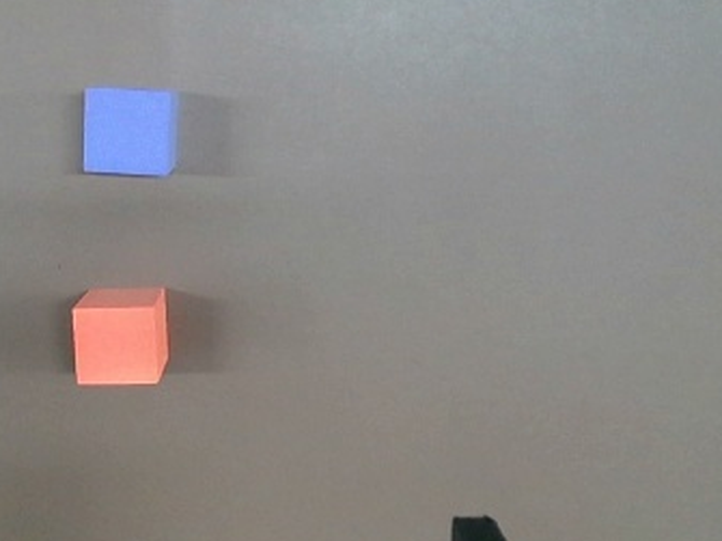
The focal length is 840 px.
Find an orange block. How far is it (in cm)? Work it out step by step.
Location: (119, 322)
Edge pixels: (74, 337), (167, 337)
Apparent size = 167 - 74 = 93 px
Physical size ~ 6.9 cm
Depth = focal length * physical size / apparent size = 840 * 6.9 / 93 = 62.3 cm
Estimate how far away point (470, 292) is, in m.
0.671
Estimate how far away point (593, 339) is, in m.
0.676
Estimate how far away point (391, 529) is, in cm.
71.4
